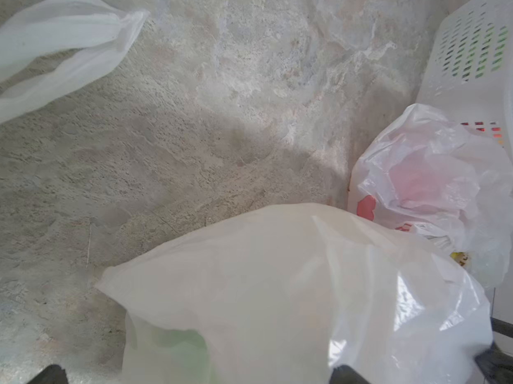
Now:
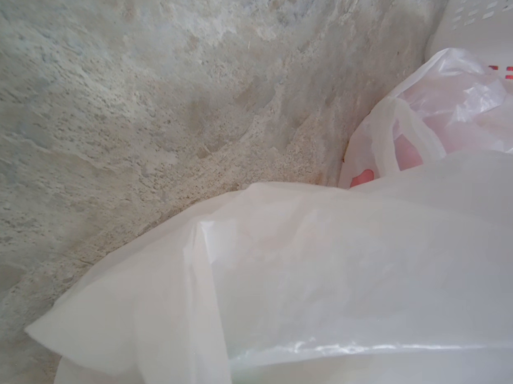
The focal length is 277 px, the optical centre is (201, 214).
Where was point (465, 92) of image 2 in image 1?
[436, 133]
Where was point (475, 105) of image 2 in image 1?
[446, 142]
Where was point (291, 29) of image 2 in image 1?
[297, 92]
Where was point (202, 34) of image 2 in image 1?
[240, 90]
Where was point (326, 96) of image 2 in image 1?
[327, 138]
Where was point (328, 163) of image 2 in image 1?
[336, 190]
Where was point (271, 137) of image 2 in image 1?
[288, 161]
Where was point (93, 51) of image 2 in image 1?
[180, 93]
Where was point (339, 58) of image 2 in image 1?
[335, 113]
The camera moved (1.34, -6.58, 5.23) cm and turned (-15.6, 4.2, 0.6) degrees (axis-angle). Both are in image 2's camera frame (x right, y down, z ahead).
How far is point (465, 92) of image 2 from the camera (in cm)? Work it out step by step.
Same point in image 1: (436, 133)
Lens distortion: small, but non-square pixels can throw off triangulation
Depth by eye ≈ 20.7 cm
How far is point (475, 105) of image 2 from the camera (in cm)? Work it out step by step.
Same point in image 1: (446, 142)
Lens distortion: small, but non-square pixels can throw off triangulation
Depth by eye ≈ 20.9 cm
